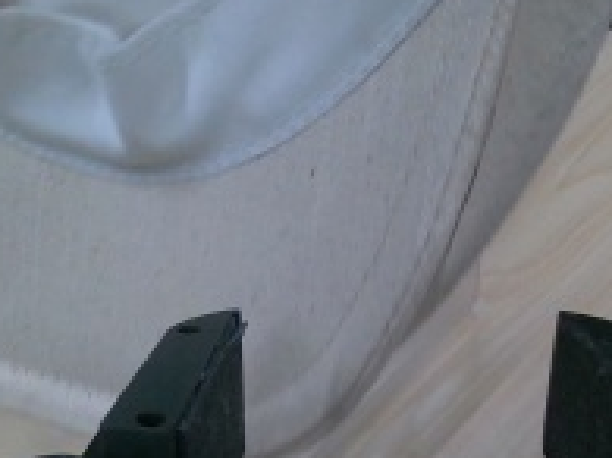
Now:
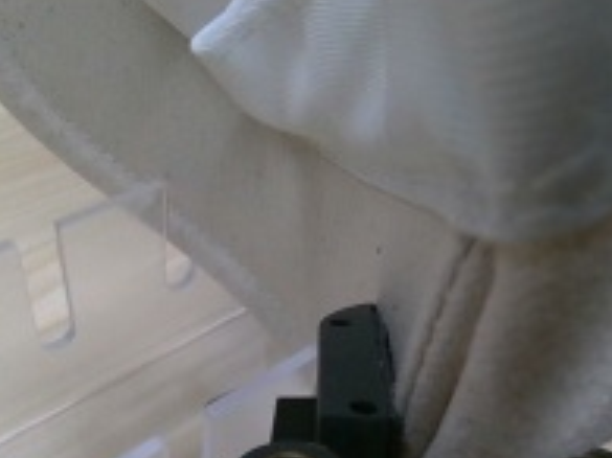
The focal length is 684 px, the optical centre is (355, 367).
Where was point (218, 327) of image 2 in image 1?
hidden
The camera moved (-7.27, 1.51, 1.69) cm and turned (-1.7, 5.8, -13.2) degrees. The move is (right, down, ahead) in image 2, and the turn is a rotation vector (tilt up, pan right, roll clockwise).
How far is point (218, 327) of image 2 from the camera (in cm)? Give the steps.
Same point in image 1: hidden, so can't triangulate
Estimated depth ≈ 22.7 cm
